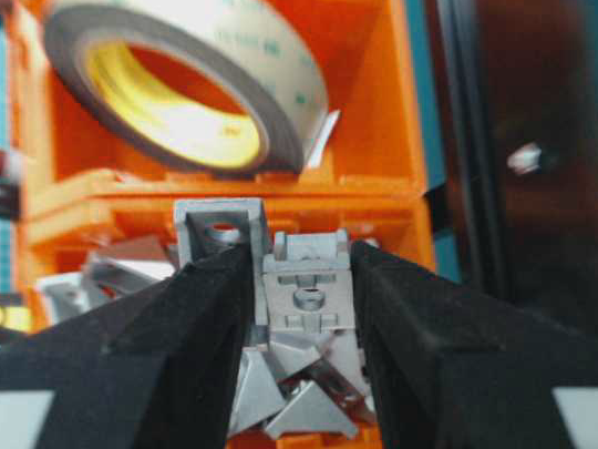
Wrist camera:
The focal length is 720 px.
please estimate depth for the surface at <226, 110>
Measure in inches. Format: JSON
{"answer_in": 13.3}
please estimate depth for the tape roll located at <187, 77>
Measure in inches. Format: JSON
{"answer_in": 13.3}
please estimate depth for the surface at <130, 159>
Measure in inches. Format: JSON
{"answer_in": 13.7}
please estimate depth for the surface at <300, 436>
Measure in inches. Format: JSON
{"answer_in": 11.0}
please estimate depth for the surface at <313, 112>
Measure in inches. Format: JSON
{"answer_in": 10.6}
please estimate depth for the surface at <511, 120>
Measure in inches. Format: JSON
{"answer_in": 11.3}
